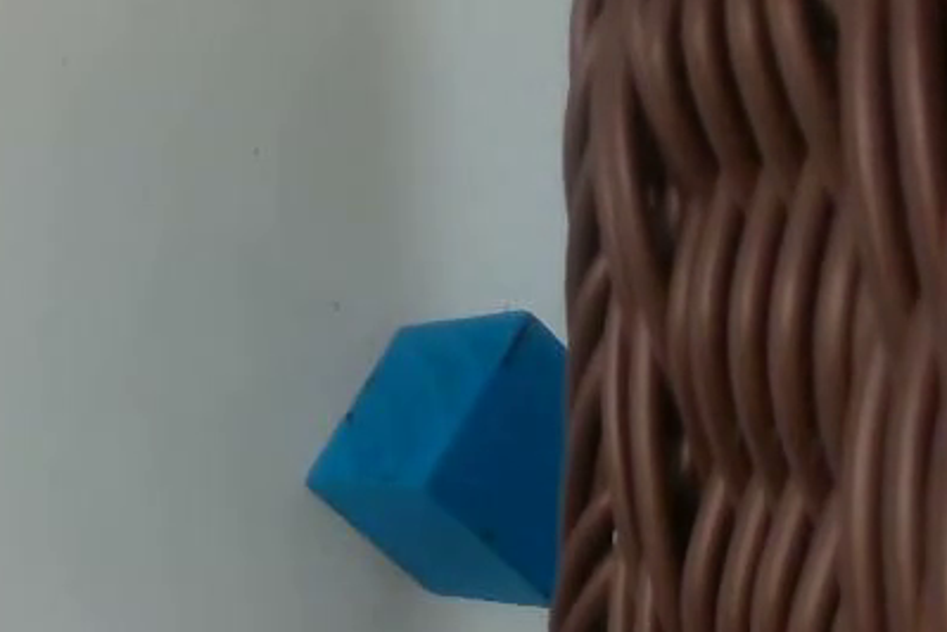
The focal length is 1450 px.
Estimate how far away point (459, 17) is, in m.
0.383
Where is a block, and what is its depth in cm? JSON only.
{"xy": [449, 459], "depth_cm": 32.2}
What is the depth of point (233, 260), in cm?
34.8
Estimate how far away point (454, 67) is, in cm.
38.3
